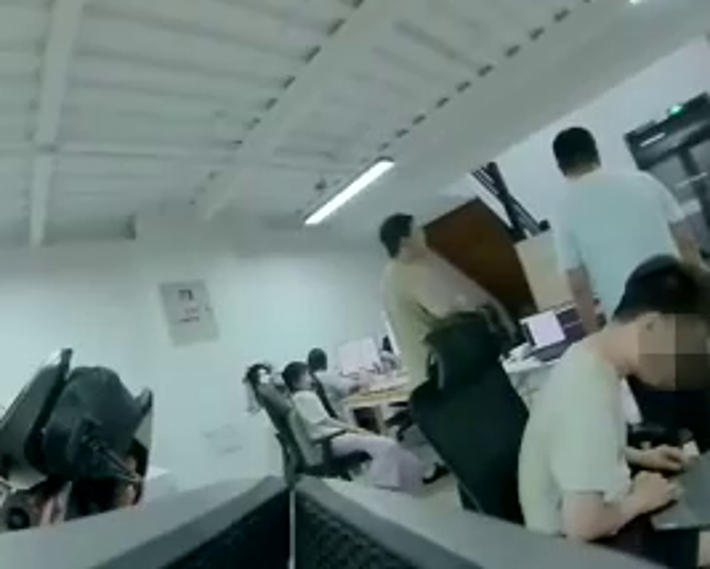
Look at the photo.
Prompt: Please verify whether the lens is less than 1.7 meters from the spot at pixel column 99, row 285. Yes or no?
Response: no

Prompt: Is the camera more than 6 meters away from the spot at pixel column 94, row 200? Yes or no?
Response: no

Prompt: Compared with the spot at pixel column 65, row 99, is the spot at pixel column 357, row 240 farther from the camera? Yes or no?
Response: yes

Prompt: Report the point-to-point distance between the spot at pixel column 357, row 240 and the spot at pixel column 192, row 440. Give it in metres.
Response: 3.39

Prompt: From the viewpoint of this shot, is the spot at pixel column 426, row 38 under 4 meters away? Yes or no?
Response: yes

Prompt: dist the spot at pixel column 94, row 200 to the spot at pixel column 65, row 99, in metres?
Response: 1.38

